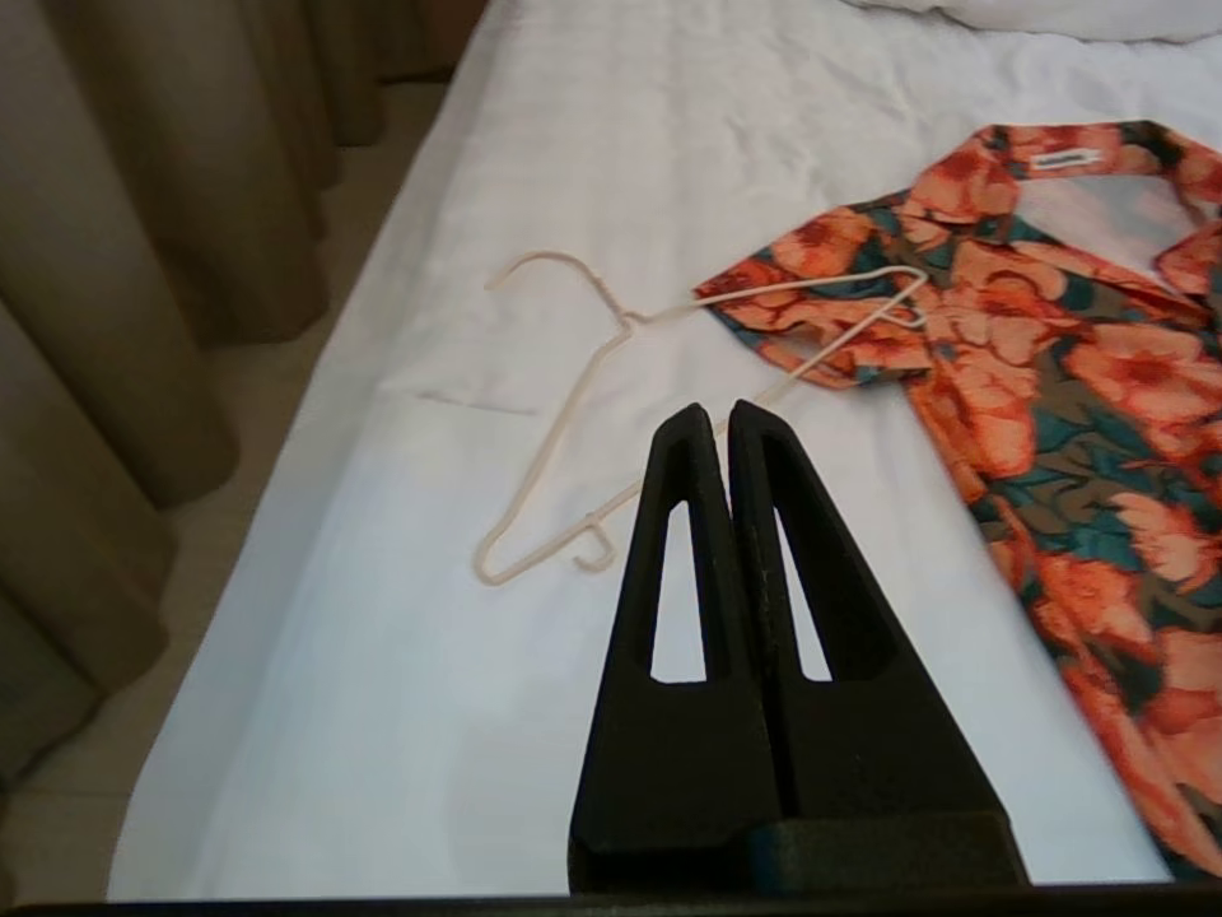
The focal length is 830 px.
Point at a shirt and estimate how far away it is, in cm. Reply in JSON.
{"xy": [1186, 405], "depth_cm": 53.0}
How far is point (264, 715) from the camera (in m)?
0.324
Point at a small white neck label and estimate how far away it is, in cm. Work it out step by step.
Location: (1073, 157)
Endpoints: (1029, 163), (1101, 154)
Size in pixels = √((1101 - 1029)² + (163 - 154)²) = 73 px
Real size ≈ 6.4 cm
Distance from the camera = focal length · real size / size in pixels = 830 · 6.4 / 73 = 72.8 cm
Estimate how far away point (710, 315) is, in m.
0.569
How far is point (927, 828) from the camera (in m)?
0.067
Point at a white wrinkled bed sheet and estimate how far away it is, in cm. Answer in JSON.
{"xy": [661, 125], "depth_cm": 76.1}
